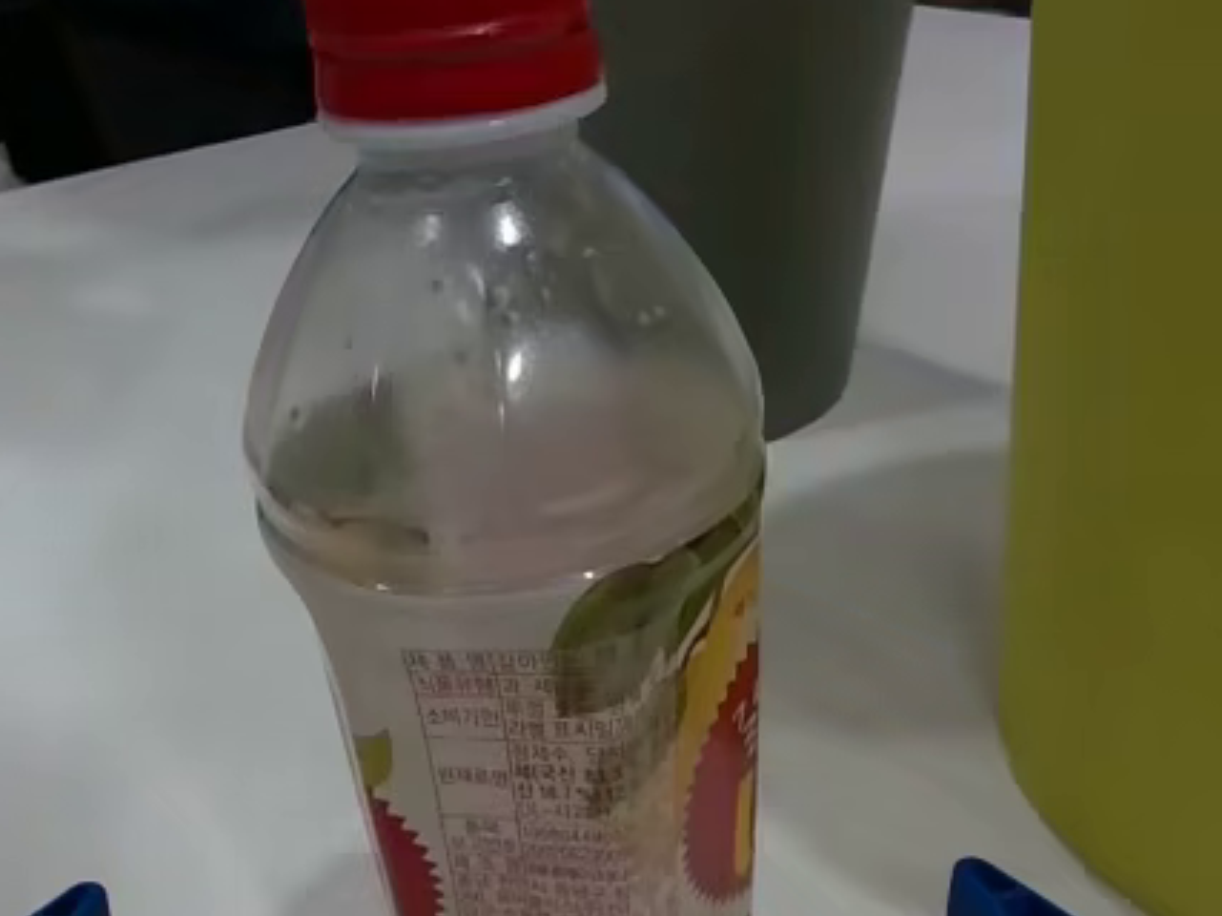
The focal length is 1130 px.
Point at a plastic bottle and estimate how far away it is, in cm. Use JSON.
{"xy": [519, 576], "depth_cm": 12.8}
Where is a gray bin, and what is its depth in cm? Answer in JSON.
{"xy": [705, 32], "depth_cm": 34.3}
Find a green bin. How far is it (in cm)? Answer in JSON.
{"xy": [1123, 290], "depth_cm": 19.7}
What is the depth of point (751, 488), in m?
0.138
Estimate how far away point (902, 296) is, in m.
0.546
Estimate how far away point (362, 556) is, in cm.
13.0
